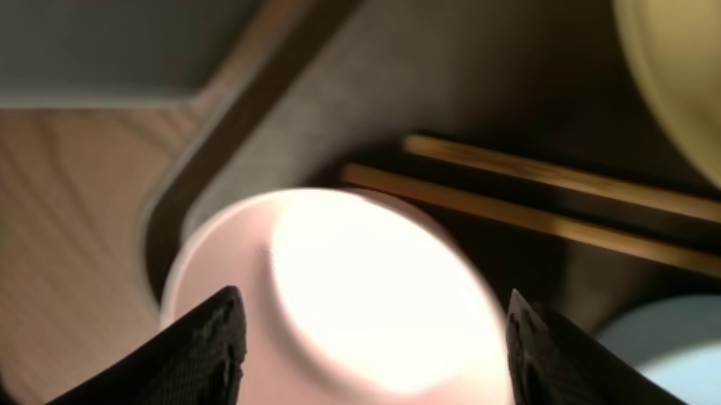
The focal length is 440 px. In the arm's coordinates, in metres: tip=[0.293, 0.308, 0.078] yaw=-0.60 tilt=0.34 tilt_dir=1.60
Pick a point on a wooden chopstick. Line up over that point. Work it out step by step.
Wooden chopstick: at (674, 255)
Where the gripper would land: (413, 224)
Offset right in the image: about 0.094 m
Offset up in the image: about -0.007 m
Image right, in the arm's axes = (cos(yaw), sin(yaw)) = (cos(-0.60), sin(-0.60)) = (0.825, -0.565)
Image up, in the arm's axes = (-sin(yaw), cos(yaw)) = (0.565, 0.825)
Move = offset right * image right + offset up * image up = 0.094 * (0.825, -0.565) + (-0.007) * (0.565, 0.825) = (0.074, -0.059) m
Target = tip + move = (0.293, 0.308) + (0.074, -0.059) = (0.367, 0.249) m
Distance to move = sqrt(0.074^2 + (-0.059)^2) = 0.095 m
Lined up to begin with (within 0.02 m)? 0.095 >= 0.02, so no
